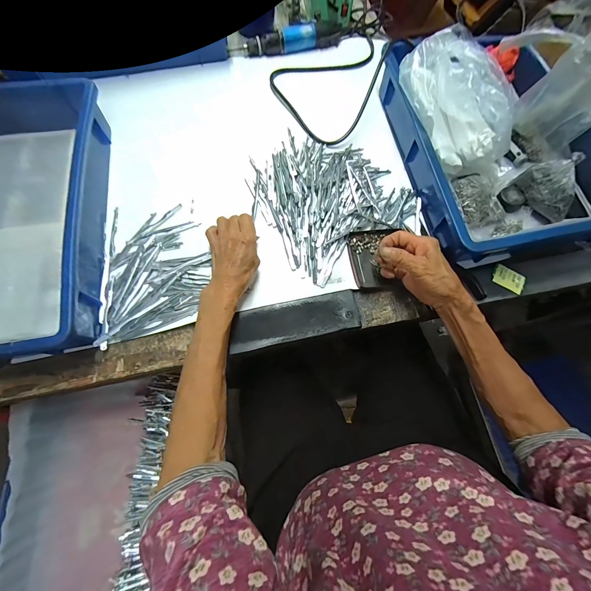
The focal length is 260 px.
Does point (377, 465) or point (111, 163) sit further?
point (111, 163)

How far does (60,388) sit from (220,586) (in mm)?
299

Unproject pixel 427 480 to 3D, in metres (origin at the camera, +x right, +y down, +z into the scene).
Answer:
(0.128, 0.179, 0.255)

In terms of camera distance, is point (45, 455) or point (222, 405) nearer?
point (222, 405)

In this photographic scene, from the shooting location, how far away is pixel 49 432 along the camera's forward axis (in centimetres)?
41.9

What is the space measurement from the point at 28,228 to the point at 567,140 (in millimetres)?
881

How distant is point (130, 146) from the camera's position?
0.48 m

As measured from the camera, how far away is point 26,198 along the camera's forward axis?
42.0cm

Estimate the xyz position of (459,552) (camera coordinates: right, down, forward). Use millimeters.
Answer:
(123, 193, 198)

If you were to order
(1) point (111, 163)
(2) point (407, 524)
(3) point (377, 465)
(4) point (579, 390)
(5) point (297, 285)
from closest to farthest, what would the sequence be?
1. (2) point (407, 524)
2. (3) point (377, 465)
3. (5) point (297, 285)
4. (1) point (111, 163)
5. (4) point (579, 390)

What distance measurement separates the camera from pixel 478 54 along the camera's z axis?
38.2 cm

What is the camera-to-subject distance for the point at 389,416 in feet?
1.74

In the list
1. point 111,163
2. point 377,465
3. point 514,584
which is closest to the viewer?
point 514,584

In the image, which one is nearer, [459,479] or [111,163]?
[459,479]

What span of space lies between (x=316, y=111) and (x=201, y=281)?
405 millimetres

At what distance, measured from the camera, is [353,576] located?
19.7 cm

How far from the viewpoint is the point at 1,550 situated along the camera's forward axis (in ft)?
1.13

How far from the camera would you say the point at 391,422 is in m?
0.53

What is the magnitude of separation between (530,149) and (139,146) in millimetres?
723

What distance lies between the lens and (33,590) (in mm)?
381

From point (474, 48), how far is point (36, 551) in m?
0.97

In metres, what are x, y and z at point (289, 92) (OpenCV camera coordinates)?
(-0.013, -0.413, 0.534)

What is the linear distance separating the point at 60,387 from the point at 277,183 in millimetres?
415
